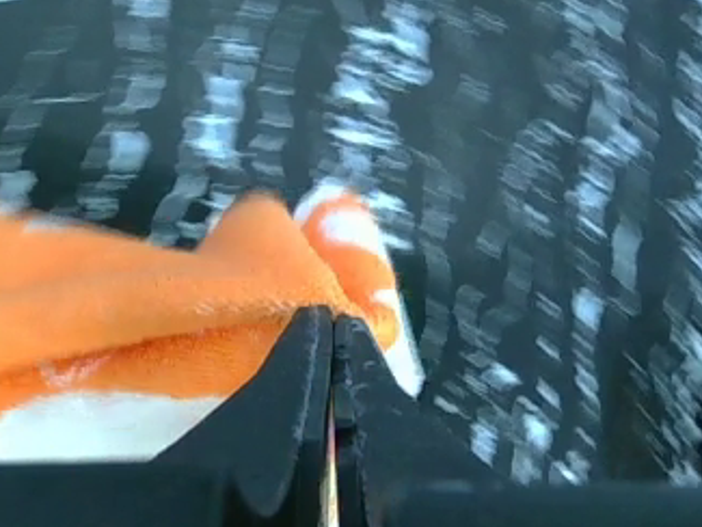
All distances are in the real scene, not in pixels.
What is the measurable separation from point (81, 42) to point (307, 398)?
18.63 inches

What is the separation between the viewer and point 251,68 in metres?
0.570

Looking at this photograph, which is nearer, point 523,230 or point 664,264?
point 523,230

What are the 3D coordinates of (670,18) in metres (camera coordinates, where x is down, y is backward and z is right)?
(-0.231, -0.782, 0.301)

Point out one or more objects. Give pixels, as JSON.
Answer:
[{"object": "towel", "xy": [44, 296]}]

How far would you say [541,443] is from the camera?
61.7 cm

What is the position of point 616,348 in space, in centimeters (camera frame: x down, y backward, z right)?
(6.7, -66.8, 21.0)

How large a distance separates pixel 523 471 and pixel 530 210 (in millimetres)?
197

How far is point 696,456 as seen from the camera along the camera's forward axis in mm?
685

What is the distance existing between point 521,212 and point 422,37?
0.509 ft

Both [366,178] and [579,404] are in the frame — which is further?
[579,404]

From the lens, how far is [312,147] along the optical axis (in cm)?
57.9

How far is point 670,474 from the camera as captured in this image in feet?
2.193

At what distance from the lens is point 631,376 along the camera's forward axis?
0.671 metres

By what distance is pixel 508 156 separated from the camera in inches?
25.89

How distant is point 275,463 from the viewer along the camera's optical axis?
0.268 ft

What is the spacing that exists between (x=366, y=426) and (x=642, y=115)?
2.328 feet

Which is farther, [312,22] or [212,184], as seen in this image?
[312,22]
